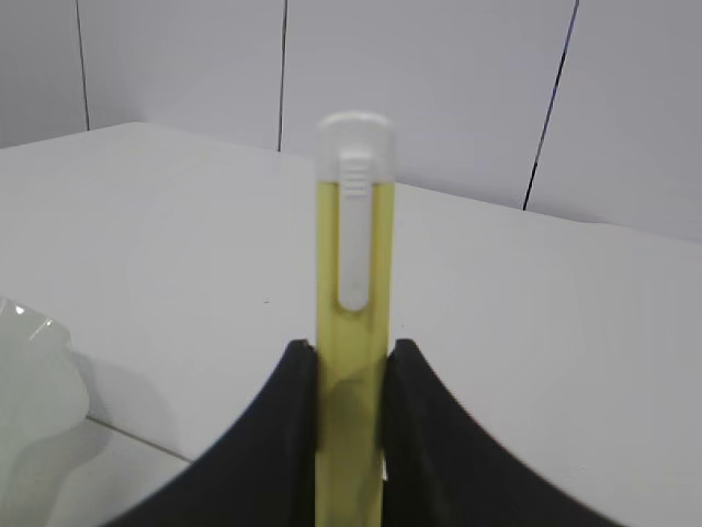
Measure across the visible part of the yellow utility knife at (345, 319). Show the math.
Physical size: about 1.4 cm
Opposite edges: (317, 319), (388, 319)
Size in the image = 388 - 317 = 71 px
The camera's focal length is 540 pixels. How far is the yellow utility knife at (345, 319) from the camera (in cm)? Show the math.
Distance from the camera = focal length * physical size / size in the image = 540 * 1.4 / 71 = 10.6 cm
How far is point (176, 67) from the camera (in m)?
0.918
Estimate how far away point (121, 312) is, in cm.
42.9
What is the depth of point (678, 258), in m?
0.661
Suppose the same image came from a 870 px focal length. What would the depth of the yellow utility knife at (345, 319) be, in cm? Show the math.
Distance from the camera = focal length * physical size / size in the image = 870 * 1.4 / 71 = 17.2 cm
